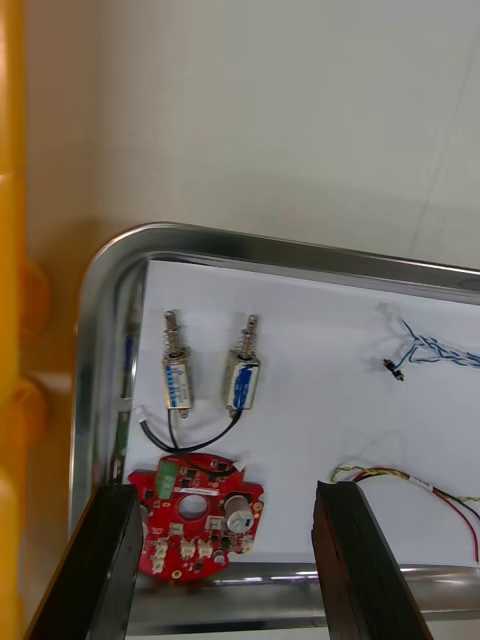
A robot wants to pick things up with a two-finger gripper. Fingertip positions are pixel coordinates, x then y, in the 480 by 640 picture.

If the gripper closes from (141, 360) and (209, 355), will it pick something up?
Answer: Yes

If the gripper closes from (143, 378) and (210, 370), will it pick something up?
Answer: Yes

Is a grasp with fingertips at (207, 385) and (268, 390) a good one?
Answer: Yes

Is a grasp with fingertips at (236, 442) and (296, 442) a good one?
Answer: No

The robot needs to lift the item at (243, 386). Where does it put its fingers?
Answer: [[206, 374], [273, 380]]

